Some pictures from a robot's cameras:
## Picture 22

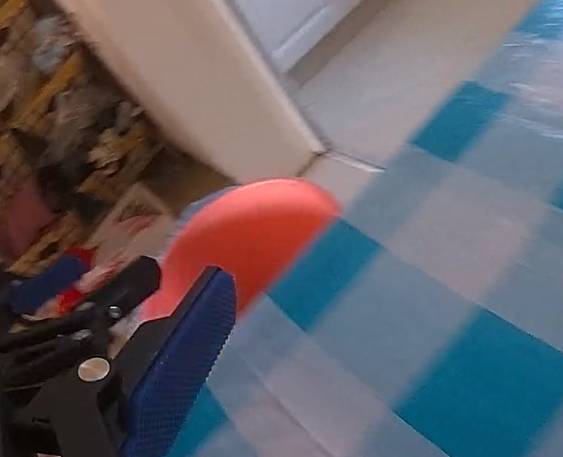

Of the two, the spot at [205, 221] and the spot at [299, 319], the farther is the spot at [205, 221].
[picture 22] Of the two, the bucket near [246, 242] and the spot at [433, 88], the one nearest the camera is the bucket near [246, 242].
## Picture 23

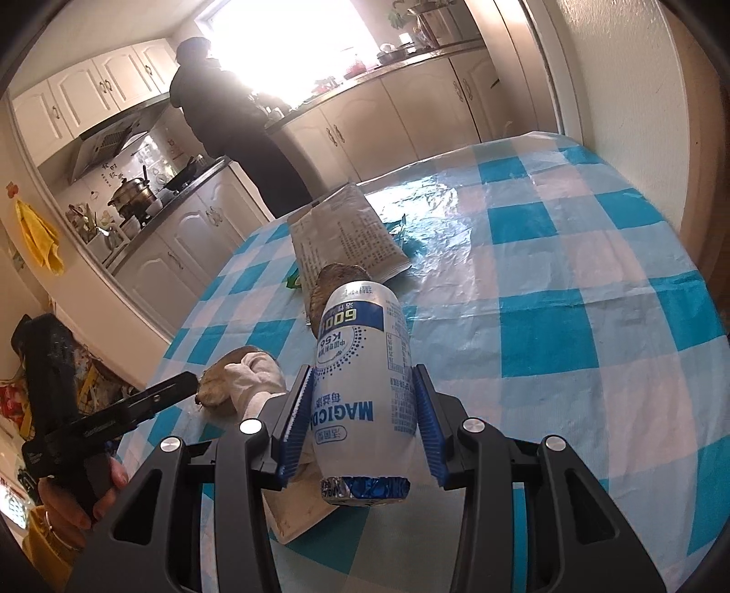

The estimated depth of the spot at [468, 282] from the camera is 18.8 cm.
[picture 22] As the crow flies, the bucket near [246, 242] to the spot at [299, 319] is 25.3 cm.
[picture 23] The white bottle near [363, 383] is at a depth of 9.5 cm.
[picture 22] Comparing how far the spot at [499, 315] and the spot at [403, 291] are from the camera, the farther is the spot at [403, 291].
